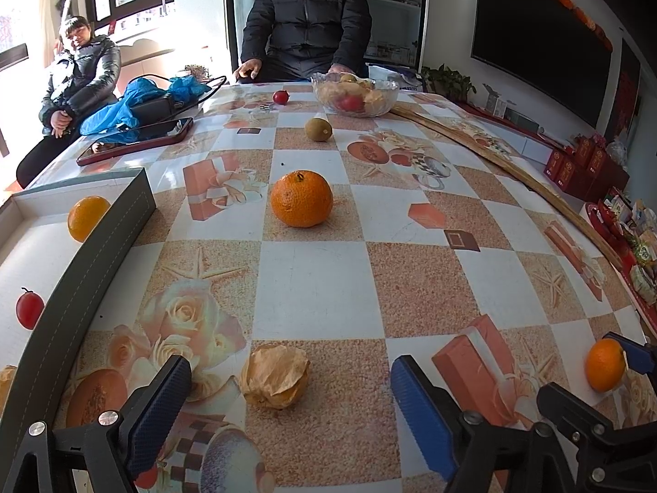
Input: Which half of the picture would contain the part of the tray near (x=80, y=264), right or left, after a flip that keeps the left and right edges where they are?
A: right B: left
Output: B
Input: In a Cartesian frame with y pointing up over the image, would subtracting the y of the husk fruit near (x=276, y=375) from the y of the red fruit near (x=281, y=97) give a positive or negative number?
A: positive B: negative
Output: A
